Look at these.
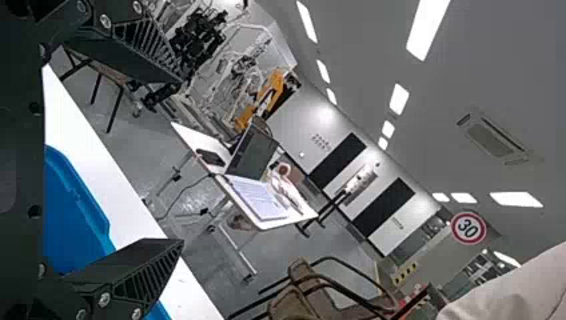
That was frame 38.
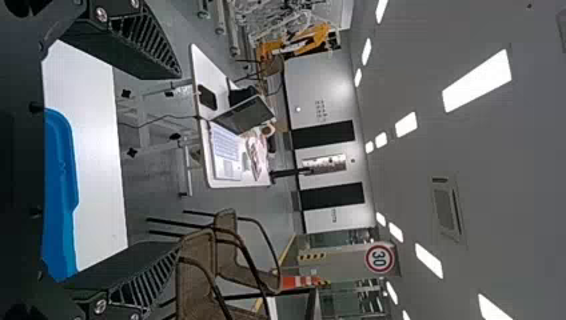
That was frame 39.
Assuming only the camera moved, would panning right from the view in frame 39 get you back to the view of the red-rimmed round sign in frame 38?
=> no
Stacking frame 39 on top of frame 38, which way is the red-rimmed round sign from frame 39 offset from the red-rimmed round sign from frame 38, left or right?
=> left
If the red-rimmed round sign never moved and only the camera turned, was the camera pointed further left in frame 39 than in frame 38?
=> no
